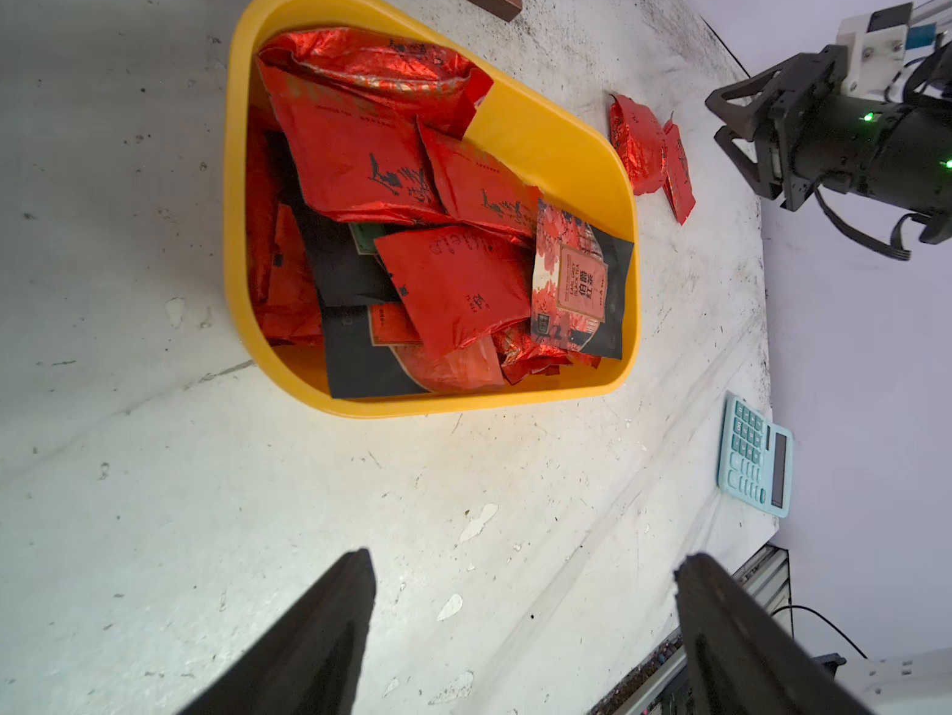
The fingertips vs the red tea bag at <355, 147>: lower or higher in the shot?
Lower
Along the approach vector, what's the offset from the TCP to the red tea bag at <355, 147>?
11.7 cm
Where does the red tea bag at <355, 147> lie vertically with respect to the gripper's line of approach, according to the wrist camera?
Up: 7.9 cm
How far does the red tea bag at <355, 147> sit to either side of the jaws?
Left: 7.0 cm
